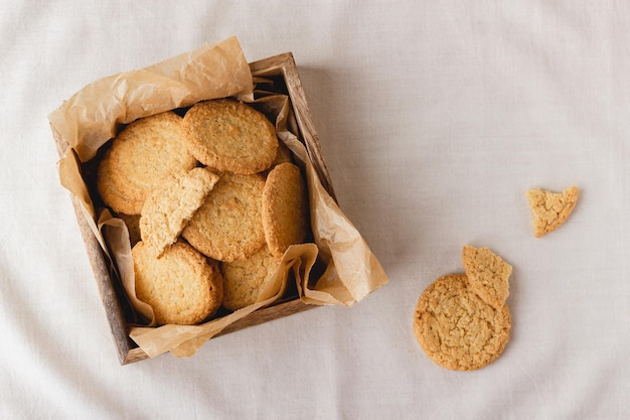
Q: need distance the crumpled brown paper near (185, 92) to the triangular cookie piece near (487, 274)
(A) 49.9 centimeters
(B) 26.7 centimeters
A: B
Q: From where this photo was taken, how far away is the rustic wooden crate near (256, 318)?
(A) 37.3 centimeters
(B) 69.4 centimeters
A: B
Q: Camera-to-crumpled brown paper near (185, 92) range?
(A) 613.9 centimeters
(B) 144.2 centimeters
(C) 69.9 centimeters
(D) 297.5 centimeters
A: C
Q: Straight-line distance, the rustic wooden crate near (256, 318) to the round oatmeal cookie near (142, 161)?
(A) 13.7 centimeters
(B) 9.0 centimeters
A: A
